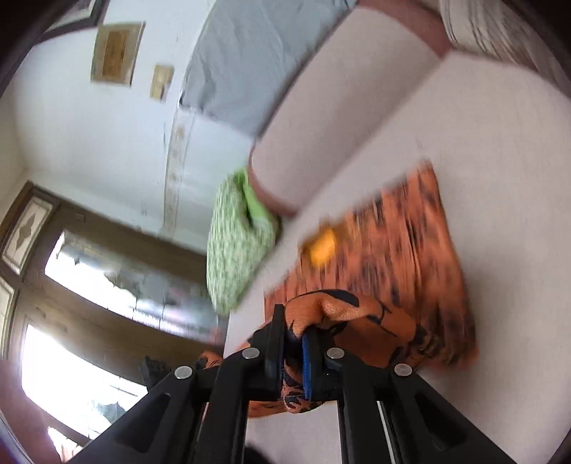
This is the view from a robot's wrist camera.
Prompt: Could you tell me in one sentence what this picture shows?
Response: A black gripper reaches over a crumpled orange-brown cloth on a pale padded seat, with a long backrest, a green textured item and a white wall with framed pictures beyond.

Prompt: How far does pixel (455, 342) sit from pixel (180, 377), in cm? Format: JSON
Response: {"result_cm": 19.4}

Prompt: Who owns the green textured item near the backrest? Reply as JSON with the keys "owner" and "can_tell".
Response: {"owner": null, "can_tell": false}

Prompt: How far into the scene is pixel (392, 104), counting from the camera, in cm? Format: JSON
Response: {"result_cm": 35.1}

Prompt: Work out how far the point at pixel (107, 268) is from the camera's viewpoint. (in cm) Format: JSON
Response: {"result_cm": 93.1}

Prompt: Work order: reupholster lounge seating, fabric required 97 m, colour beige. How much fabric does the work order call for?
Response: 97 m

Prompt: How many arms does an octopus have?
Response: Eight

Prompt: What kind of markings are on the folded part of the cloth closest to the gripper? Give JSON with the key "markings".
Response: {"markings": "dark, curving bands"}

